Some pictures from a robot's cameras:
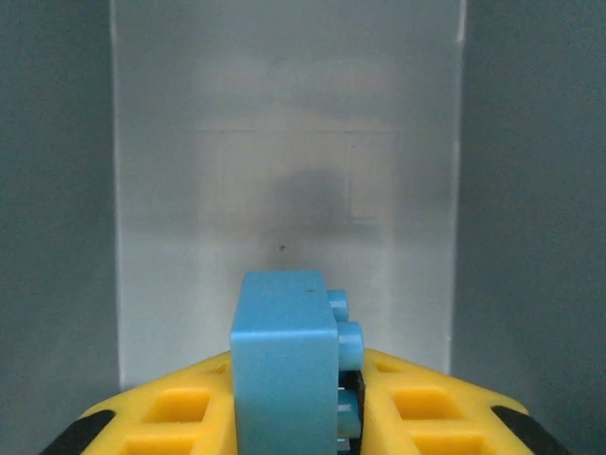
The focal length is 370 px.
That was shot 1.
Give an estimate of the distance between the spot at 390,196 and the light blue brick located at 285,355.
87 mm.
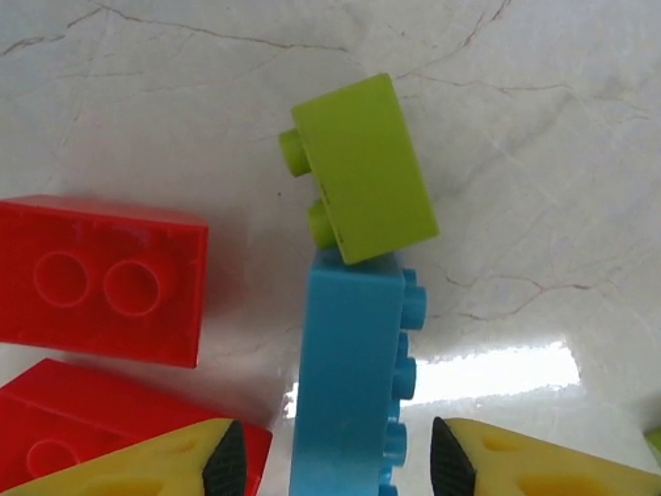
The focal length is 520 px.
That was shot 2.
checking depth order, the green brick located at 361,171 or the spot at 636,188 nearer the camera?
The green brick located at 361,171.
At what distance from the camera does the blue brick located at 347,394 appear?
103 mm.
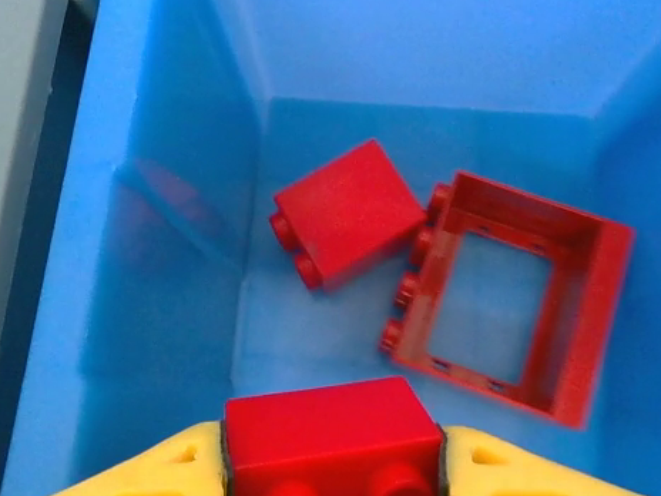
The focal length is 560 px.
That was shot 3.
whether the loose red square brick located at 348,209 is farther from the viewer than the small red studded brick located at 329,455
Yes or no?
Yes.
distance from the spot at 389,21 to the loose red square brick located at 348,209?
57 mm.
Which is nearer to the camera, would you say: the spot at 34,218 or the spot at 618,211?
The spot at 34,218.
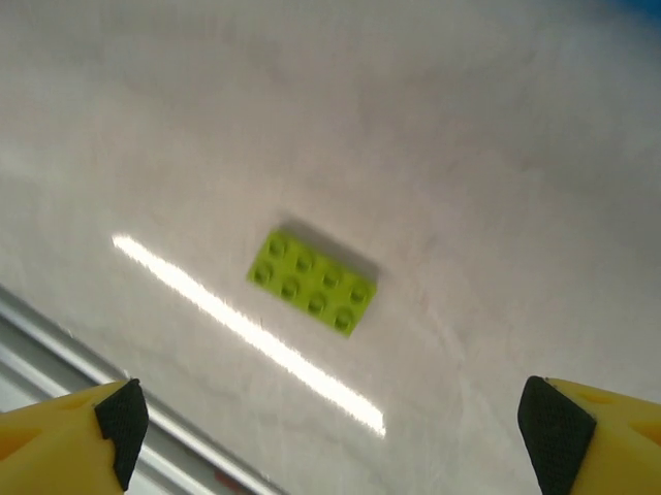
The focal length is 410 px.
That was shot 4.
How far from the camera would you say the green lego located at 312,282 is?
212 mm.
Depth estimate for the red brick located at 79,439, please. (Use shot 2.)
119 mm.
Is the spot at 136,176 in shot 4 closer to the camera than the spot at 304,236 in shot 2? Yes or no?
No.
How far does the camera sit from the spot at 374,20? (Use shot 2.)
120 mm.
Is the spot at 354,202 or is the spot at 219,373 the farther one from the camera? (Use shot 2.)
The spot at 219,373.
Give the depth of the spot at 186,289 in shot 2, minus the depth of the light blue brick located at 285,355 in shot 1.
48 mm.
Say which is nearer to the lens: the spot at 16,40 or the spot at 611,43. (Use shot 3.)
The spot at 16,40.
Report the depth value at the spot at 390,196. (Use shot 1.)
136 mm.
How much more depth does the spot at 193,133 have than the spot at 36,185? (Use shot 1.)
30 mm.
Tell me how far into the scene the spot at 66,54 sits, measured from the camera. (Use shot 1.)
117 mm.
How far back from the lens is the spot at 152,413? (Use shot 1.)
64 mm.
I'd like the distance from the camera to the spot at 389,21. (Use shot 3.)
165 mm.
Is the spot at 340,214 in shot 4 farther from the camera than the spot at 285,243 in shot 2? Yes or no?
Yes.
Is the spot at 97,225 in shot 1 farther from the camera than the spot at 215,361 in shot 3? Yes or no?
No.
